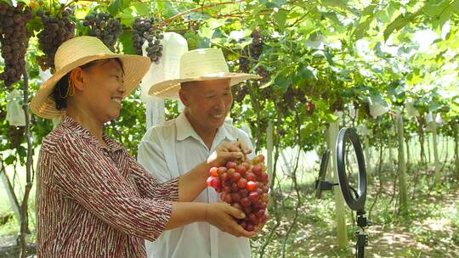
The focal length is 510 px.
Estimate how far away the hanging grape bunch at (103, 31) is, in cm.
231.2
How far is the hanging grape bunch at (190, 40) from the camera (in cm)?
300.0
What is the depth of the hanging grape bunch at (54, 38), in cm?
216.8
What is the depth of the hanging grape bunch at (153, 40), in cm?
249.2
